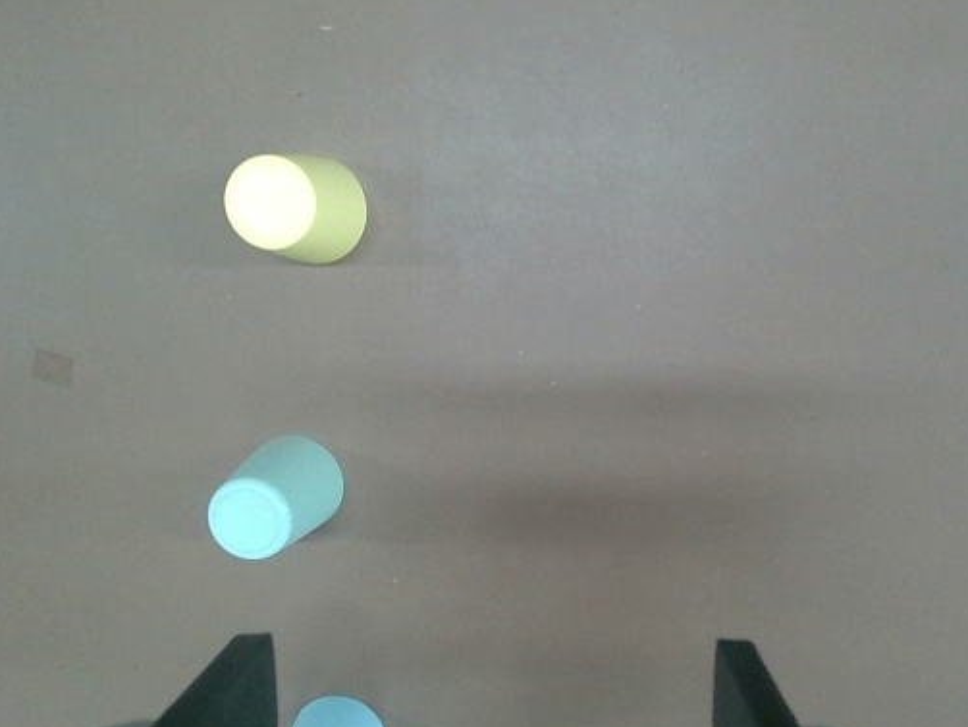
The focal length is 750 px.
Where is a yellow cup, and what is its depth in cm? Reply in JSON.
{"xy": [297, 207], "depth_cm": 44.7}
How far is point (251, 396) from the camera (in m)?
0.554
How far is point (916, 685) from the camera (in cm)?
57.4
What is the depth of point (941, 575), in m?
0.558
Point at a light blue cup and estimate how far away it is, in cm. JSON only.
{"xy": [284, 492], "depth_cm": 48.7}
